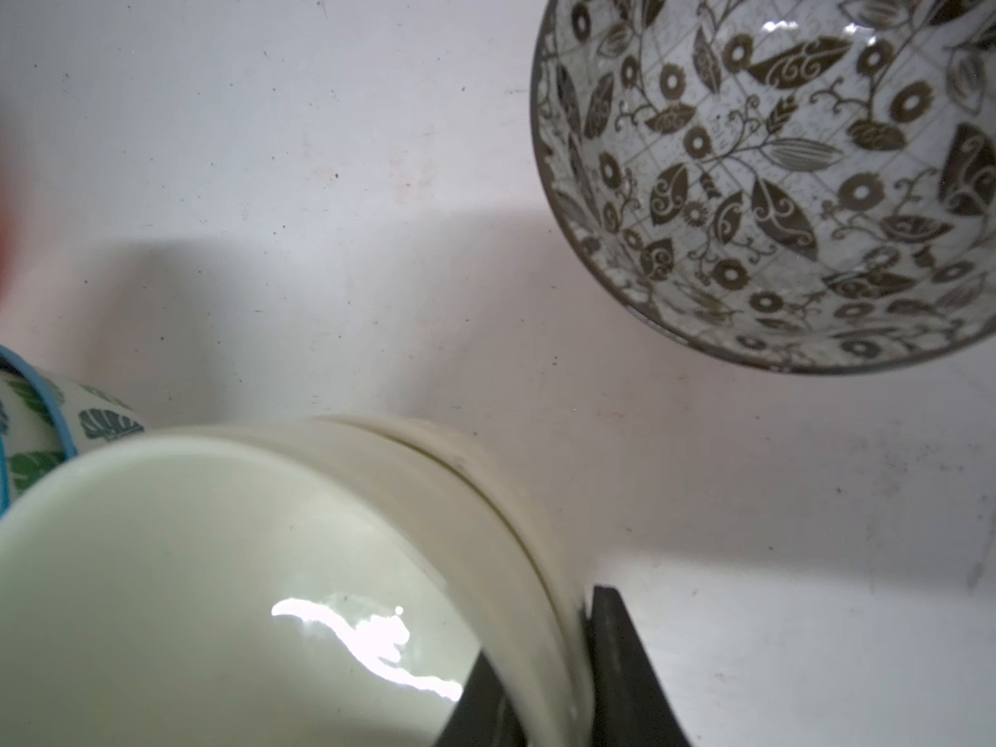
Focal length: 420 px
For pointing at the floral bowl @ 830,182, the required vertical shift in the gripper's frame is up.
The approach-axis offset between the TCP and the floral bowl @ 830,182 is 7.5 centimeters.
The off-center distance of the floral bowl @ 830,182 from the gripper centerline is 8.2 centimeters to the right.
